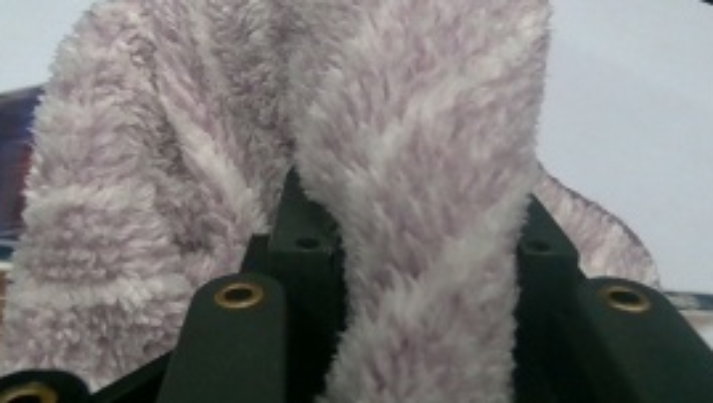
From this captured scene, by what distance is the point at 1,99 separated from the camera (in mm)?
225

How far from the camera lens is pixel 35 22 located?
27.3 centimetres

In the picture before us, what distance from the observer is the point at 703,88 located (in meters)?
0.28

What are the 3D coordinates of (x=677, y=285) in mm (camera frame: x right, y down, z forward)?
(112, 29, 203)

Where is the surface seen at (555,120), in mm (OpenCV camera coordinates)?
(88, -36, 254)

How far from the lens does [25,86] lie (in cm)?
24.3

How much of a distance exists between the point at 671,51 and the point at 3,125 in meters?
0.31

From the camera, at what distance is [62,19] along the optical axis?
0.28 m

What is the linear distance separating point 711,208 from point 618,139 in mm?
45

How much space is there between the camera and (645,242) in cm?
21.4

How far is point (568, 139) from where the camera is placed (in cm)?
24.7

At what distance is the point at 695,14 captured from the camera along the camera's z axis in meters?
0.32
